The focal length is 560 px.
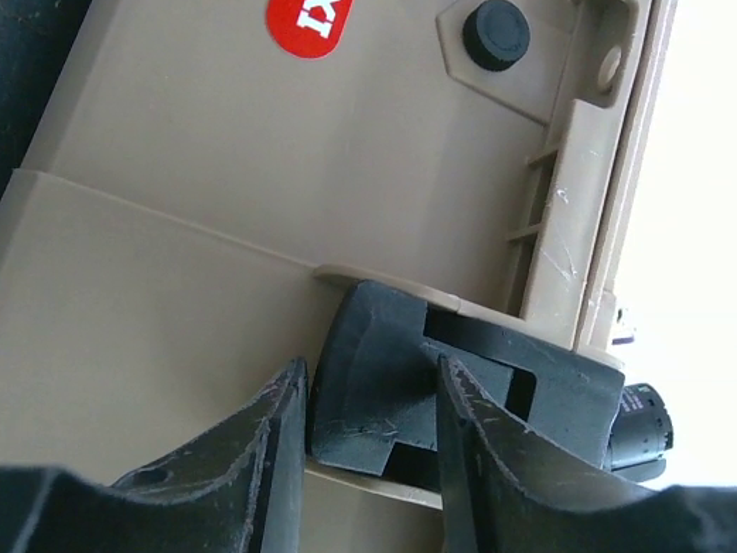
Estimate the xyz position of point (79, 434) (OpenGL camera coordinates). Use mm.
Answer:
(-77, -42, -146)

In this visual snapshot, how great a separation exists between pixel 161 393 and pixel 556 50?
0.17 metres

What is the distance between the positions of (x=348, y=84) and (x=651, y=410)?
0.34 m

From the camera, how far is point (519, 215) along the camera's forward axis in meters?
0.19

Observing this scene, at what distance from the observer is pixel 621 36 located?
188 mm

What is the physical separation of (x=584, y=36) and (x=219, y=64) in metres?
0.13

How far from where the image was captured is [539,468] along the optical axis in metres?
0.08

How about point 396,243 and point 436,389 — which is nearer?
point 436,389

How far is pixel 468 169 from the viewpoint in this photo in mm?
189

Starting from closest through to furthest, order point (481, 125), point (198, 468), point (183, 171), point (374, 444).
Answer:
1. point (198, 468)
2. point (374, 444)
3. point (183, 171)
4. point (481, 125)

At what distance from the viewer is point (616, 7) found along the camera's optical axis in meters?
0.19

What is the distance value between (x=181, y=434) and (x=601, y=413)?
122mm

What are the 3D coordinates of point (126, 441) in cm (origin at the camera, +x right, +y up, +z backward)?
(-6.5, -4.5, -14.9)

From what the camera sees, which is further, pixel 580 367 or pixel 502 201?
pixel 502 201

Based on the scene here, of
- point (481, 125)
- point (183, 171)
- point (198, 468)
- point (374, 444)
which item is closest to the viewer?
point (198, 468)

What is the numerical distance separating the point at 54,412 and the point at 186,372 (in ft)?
0.11

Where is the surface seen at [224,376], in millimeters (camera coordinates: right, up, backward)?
(-41, -28, -156)

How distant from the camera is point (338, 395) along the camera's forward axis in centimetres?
14.2

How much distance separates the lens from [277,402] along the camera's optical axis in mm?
110

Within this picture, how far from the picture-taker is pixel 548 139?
194 millimetres

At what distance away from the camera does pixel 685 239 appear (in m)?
0.88

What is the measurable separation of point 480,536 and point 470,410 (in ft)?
0.09

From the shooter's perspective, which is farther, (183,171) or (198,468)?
(183,171)
